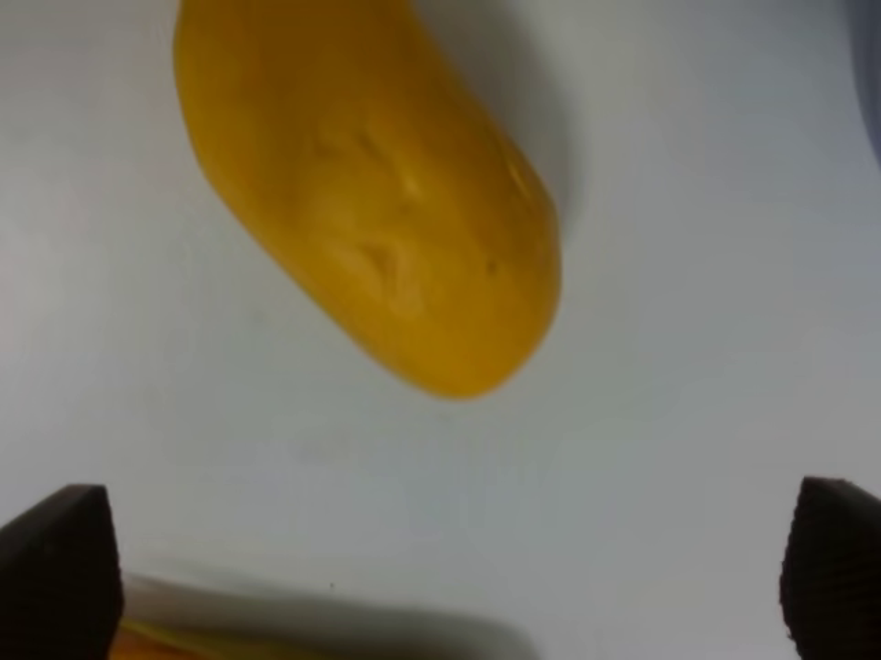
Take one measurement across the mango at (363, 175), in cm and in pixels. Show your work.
Real size ≈ 5.3 cm
Edge pixels: (266, 248), (472, 95)
Apparent size = √((472 − 266)² + (248 − 95)²) = 257 px
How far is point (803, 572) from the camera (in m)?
0.119
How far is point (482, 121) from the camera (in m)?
0.171
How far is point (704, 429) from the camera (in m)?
0.262
